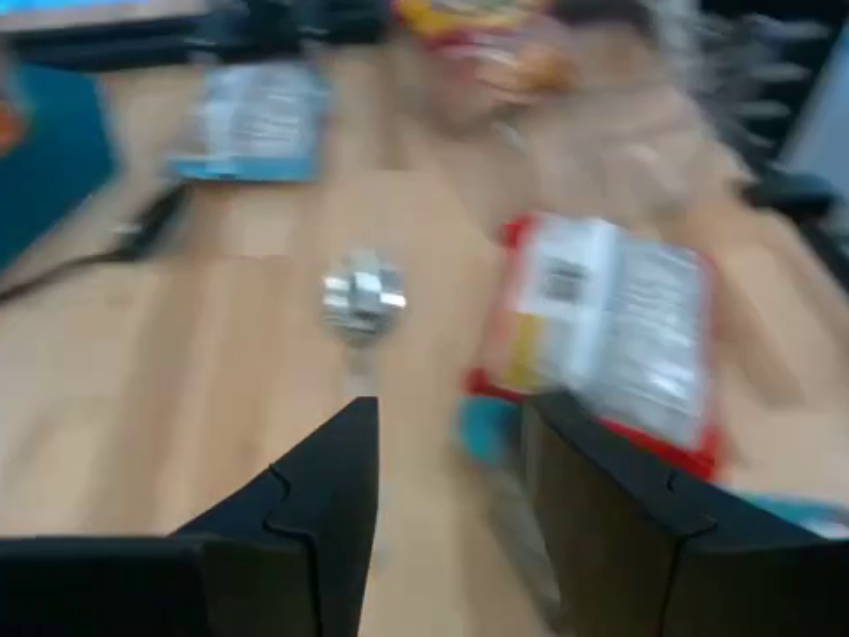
Q: How far is the black spoon at (142, 232) laterally from where the fingertips are? Use a full sentence.
A: The left/right gap between the gripper fingers and the black spoon at (142, 232) measures 18.1 cm left.
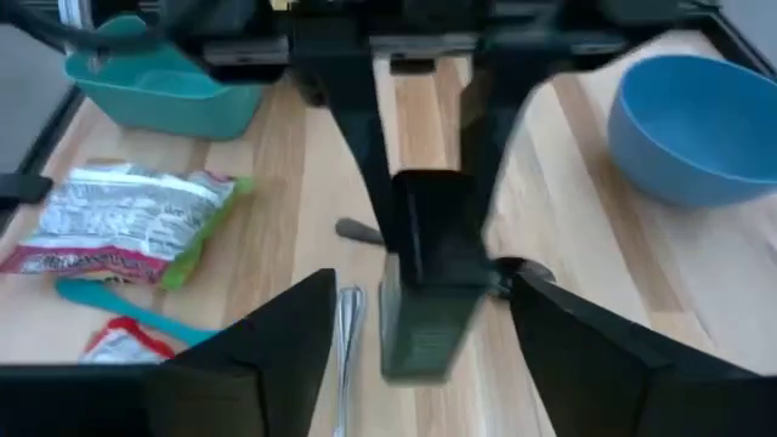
Q: How far is the blue bin at (190, 98) laterally from where the fingertips are? Use a full sentence.
A: The left/right gap between the gripper fingers and the blue bin at (190, 98) measures 17.5 cm left.
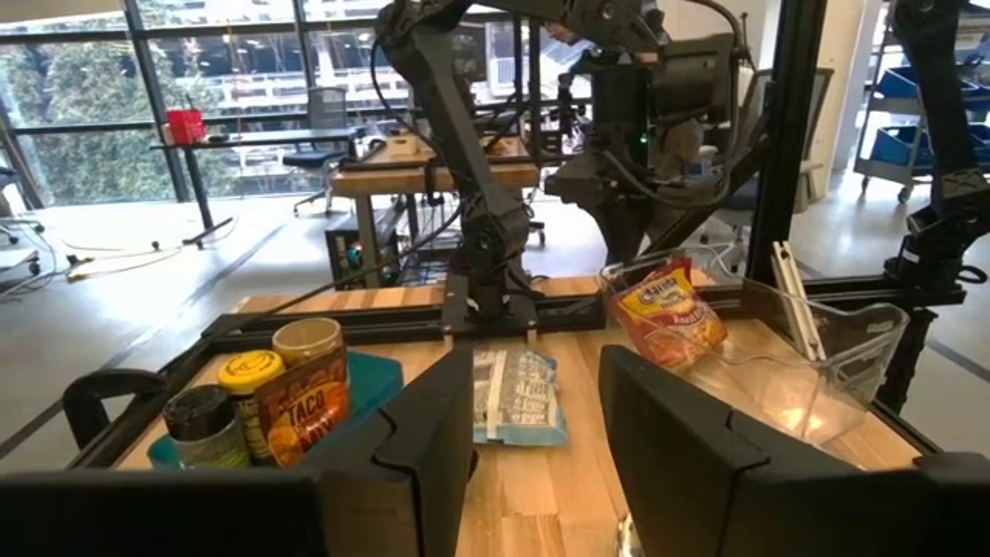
Q: How far is the ramen packet at (672, 324) laterally from where the fingertips are? Use a full sentence.
A: The left/right gap between the gripper fingers and the ramen packet at (672, 324) measures 16.8 cm right.
